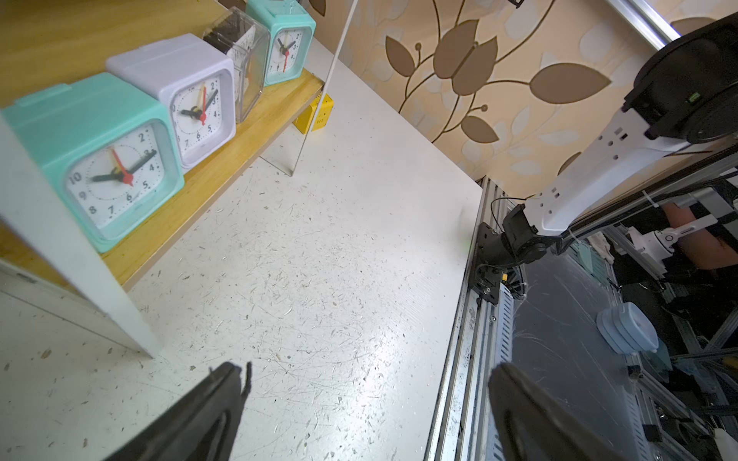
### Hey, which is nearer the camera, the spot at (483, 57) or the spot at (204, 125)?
spot at (204, 125)

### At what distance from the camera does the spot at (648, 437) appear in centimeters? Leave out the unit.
53.6

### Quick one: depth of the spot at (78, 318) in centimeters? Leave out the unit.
23.3

